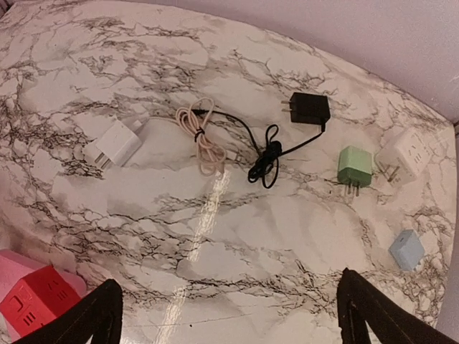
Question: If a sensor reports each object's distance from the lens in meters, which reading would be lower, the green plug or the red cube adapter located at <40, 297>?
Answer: the red cube adapter

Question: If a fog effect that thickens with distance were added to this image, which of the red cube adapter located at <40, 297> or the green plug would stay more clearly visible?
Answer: the red cube adapter

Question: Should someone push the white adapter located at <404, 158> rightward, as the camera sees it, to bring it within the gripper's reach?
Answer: no

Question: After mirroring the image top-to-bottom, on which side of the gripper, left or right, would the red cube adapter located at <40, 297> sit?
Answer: left

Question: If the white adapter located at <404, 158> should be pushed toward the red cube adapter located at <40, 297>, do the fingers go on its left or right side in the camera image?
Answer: right

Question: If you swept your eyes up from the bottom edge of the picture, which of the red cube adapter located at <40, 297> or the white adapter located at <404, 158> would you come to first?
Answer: the red cube adapter

